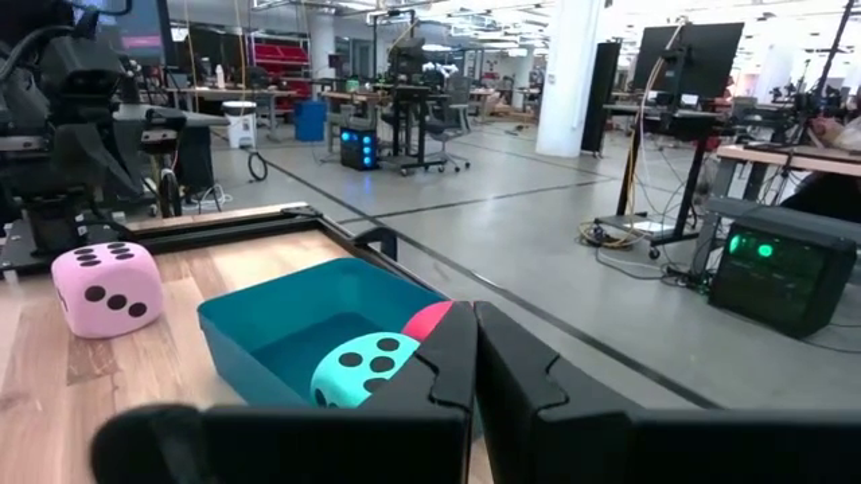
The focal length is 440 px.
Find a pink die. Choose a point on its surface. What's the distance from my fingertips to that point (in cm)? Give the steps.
Where the fingertips would meet: at (473, 318), depth ≈ 10.9 cm
Pink die: at (109, 285), depth ≈ 43.6 cm
Ahead = object depth - fingertip depth = 43.6 - 10.9 = 32.7 cm
Right of the fingertips ≈ -33.5 cm
Down from the fingertips ≈ 2.4 cm
Total distance = sqrt(ahead^2 + right^2 + down^2) = sqrt(32.7^2 + (-33.5)^2 + 2.4^2) = 46.9 cm
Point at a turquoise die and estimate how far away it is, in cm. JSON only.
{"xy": [361, 366], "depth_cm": 30.6}
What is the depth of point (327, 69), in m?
5.460
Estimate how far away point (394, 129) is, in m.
5.153
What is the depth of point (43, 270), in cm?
57.2
